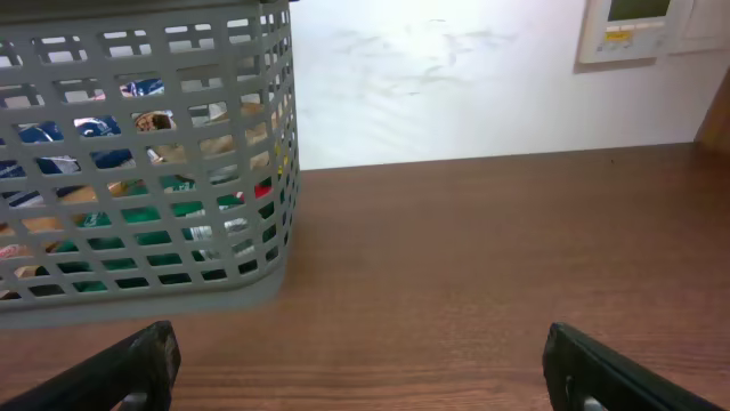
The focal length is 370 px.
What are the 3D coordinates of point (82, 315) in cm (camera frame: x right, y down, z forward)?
(-25.8, 10.3, 33.9)

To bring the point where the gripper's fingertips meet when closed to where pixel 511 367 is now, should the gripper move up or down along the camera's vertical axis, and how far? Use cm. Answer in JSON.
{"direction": "down", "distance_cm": 8.7}

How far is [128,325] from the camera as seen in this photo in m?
0.339

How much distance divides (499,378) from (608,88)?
51.2cm

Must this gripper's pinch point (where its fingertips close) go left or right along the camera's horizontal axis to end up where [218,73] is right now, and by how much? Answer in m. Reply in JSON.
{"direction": "left", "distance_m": 0.092}

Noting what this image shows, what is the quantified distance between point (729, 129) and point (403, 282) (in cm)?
59.9

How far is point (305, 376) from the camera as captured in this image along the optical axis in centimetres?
28.1

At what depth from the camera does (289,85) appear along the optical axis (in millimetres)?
374

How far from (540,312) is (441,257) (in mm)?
109

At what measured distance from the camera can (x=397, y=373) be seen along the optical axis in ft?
0.908

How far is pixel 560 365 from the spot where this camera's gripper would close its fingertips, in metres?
0.048

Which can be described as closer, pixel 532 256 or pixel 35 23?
pixel 35 23

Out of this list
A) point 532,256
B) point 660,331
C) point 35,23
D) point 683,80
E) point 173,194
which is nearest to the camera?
point 35,23

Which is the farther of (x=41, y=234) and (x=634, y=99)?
(x=634, y=99)

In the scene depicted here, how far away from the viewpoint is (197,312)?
0.349 metres

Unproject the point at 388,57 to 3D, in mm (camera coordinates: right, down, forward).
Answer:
(39, -214, 541)

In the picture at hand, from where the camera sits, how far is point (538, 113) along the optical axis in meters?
0.586

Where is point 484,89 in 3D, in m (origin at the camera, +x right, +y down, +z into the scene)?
(0.188, -0.175, 0.566)

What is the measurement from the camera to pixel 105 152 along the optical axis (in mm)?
250

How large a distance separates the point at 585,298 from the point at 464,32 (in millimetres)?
386

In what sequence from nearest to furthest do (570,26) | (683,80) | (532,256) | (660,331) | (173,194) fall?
(173,194) < (660,331) < (532,256) < (570,26) < (683,80)

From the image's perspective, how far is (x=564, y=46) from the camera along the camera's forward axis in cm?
53.5

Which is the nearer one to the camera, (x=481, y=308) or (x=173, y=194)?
(x=173, y=194)

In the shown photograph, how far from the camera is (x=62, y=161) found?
253 mm

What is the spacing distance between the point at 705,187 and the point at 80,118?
0.667 metres

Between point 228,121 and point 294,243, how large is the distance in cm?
21.6

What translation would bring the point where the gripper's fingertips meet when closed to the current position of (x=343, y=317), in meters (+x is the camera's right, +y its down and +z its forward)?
(-0.016, 0.067, 0.236)
